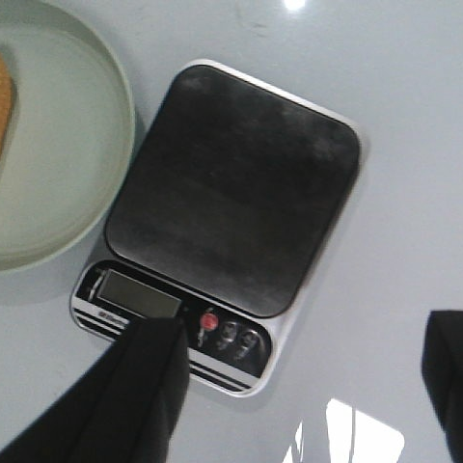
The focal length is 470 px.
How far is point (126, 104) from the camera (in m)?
0.332
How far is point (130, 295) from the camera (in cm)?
32.5
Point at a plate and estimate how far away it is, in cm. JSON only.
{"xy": [68, 142], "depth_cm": 35.0}
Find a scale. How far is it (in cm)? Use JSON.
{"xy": [244, 169], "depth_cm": 31.5}
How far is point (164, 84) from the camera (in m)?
0.358
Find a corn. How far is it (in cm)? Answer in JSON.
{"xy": [4, 92], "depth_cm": 33.6}
